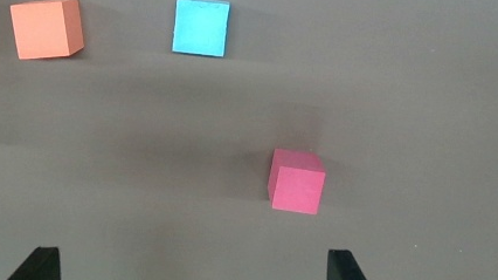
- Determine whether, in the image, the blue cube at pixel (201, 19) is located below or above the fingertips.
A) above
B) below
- A
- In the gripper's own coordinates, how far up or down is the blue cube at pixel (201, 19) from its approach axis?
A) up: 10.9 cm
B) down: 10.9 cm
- A
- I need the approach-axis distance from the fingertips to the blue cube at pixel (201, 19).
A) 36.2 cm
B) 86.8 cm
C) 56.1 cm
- A
